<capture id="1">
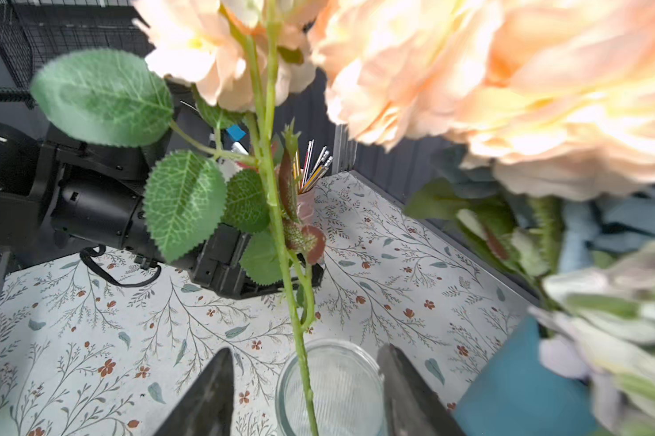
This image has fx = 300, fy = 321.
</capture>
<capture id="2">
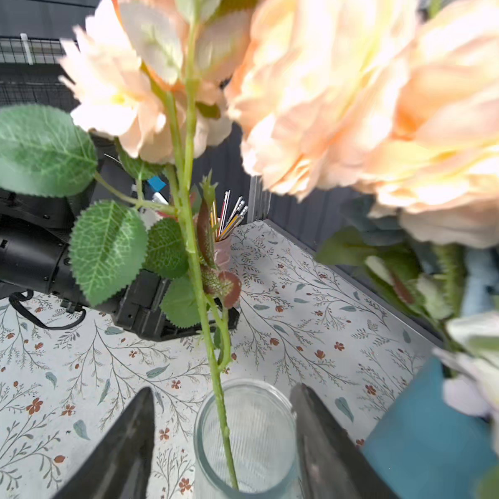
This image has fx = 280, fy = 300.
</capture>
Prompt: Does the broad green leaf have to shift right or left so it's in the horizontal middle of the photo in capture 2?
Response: right

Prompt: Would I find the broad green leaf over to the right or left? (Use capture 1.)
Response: left

